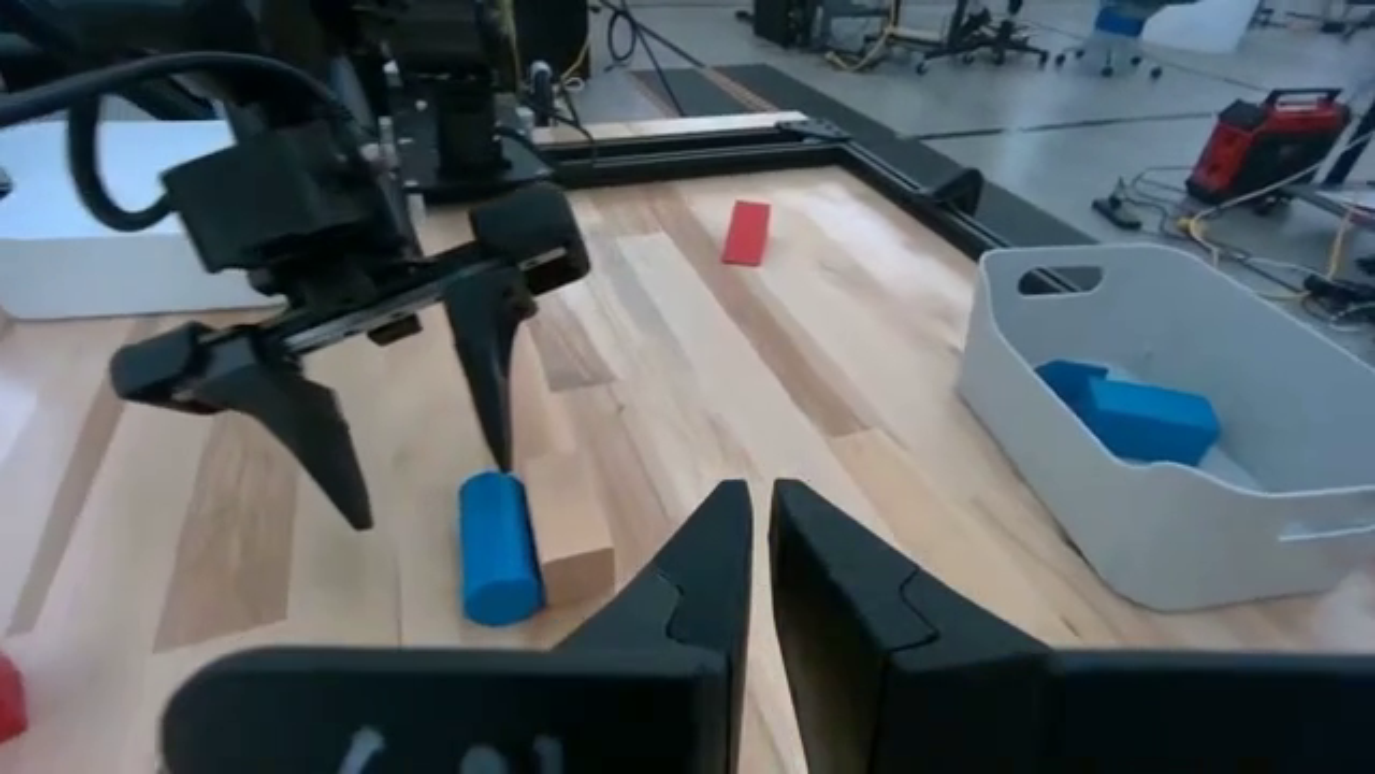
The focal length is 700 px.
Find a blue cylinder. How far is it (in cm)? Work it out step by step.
Position in the image: (503, 594)
Endpoints: (461, 549), (531, 546)
Span in pixels = sqrt((531 - 461)^2 + (549 - 546)^2) = 70 px
Actual span: about 2.8 cm
Distance = focal length * actual span / span in pixels = 700 * 2.8 / 70 = 28.0 cm
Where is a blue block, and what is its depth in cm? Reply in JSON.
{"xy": [1152, 422], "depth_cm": 36.0}
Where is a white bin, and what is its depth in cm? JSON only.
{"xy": [1242, 527], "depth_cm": 26.3}
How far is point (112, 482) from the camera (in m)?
0.332
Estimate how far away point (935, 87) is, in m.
4.271
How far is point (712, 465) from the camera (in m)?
0.362
